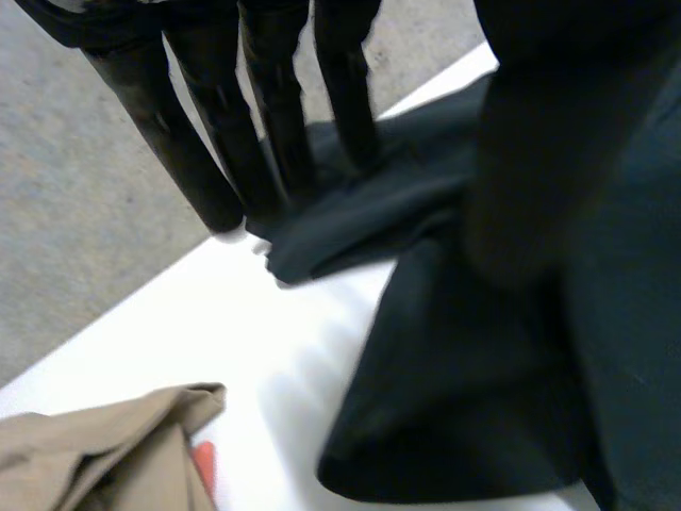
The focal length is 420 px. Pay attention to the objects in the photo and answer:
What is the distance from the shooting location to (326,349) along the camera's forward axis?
26.9cm

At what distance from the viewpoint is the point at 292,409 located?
242 millimetres

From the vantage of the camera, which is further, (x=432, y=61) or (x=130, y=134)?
(x=432, y=61)

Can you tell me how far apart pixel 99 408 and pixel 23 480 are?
0.310 feet

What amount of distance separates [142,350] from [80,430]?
0.156 m

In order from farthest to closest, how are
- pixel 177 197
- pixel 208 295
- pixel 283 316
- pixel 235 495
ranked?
pixel 177 197, pixel 208 295, pixel 283 316, pixel 235 495

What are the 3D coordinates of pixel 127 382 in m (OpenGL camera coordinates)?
(-0.188, -0.108, -0.363)

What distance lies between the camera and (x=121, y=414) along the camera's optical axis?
0.254 meters

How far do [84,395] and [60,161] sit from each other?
0.283 metres

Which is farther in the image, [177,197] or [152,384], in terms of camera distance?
[177,197]

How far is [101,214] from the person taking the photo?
53.2cm

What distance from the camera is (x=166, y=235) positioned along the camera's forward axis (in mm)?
581

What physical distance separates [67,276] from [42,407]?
0.595 ft

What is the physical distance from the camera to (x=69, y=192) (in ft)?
1.663

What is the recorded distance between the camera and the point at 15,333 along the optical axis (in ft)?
1.717

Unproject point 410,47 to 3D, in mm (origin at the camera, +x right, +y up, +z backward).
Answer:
(110, 340, -668)

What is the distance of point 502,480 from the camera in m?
0.153

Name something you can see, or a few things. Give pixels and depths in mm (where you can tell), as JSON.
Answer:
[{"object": "garment", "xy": [479, 351]}, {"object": "tan cloth", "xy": [106, 451], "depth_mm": 202}]
